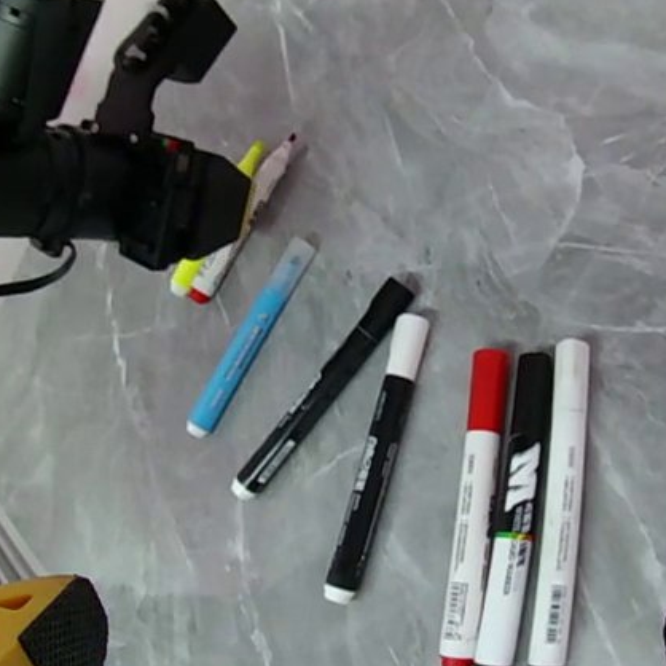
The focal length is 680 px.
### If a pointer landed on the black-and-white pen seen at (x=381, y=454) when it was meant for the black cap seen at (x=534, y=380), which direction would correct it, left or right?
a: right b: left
a: right

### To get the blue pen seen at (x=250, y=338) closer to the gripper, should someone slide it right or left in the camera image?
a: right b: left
a: right

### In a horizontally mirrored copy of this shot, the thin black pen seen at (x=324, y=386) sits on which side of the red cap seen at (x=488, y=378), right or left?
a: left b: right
b: right

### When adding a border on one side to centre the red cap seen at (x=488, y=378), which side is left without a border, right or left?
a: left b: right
a: left

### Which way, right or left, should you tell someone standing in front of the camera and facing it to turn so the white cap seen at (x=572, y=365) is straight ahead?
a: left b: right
a: left

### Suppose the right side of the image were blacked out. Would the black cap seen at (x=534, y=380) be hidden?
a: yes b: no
a: yes

